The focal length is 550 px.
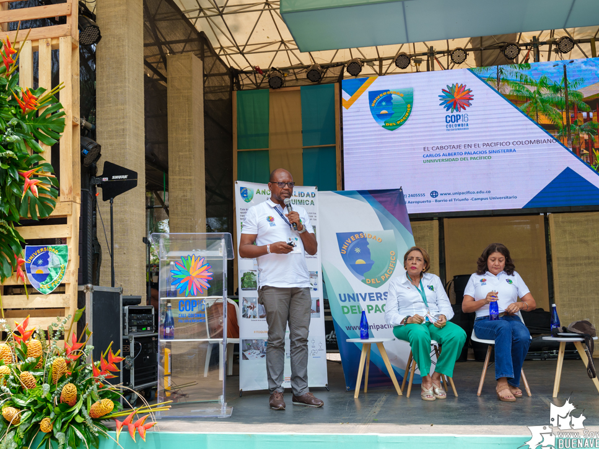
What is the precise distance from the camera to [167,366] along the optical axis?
11.2ft

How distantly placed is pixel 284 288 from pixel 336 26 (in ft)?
13.8

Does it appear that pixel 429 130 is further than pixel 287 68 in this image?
No

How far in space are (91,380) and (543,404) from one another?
2.80 meters

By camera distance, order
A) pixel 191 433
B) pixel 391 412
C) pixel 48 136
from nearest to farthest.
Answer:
pixel 191 433
pixel 48 136
pixel 391 412

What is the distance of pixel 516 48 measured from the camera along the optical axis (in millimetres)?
8737

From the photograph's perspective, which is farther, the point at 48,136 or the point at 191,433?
the point at 48,136

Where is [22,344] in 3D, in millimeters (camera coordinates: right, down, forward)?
(-1253, 544, 2464)

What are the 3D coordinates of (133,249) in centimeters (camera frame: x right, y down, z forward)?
(-168, 25, 555)

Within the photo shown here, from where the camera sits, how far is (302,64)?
421 inches

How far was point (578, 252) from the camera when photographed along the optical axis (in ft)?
26.5

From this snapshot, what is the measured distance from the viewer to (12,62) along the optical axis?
2.79 meters

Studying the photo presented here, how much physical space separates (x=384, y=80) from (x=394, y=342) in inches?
209

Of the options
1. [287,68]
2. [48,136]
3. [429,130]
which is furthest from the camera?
[287,68]

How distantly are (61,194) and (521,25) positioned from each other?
610 cm

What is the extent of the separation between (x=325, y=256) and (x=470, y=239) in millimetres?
4388

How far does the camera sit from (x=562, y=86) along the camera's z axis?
837 centimetres

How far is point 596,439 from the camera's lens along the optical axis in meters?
2.09

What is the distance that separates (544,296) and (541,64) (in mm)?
3504

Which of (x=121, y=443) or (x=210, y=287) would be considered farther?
(x=210, y=287)

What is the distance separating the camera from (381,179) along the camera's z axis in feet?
27.9

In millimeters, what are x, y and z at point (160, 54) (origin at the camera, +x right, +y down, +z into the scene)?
(-1926, -2353, 7574)

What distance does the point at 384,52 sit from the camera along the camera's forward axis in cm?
1081
